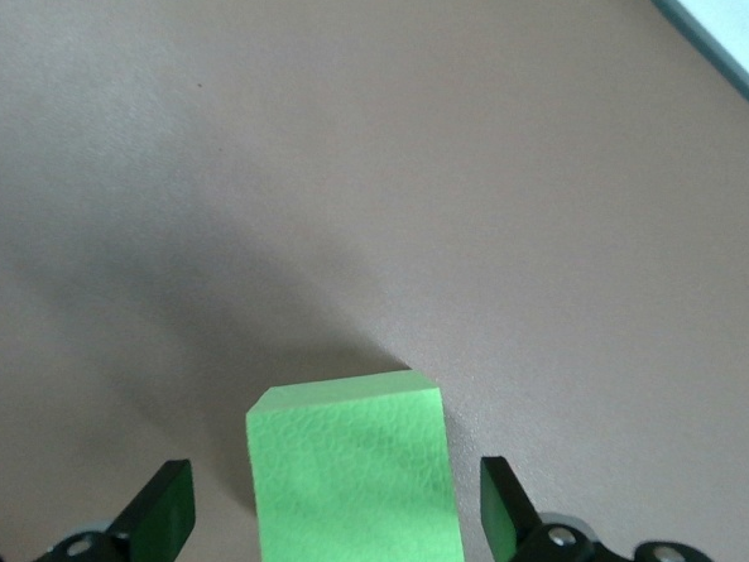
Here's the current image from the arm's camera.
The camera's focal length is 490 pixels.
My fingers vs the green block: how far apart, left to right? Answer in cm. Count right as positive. 0.4
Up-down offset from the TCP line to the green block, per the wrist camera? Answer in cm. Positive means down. -1.3
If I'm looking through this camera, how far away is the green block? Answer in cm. 14.2
